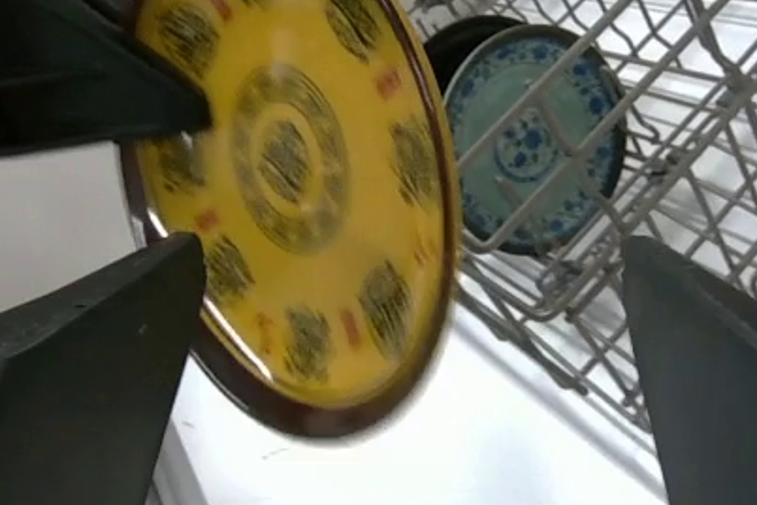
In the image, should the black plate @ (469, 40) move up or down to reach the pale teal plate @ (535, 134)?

down

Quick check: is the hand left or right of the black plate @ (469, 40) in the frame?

left

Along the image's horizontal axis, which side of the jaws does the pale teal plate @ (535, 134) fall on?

right

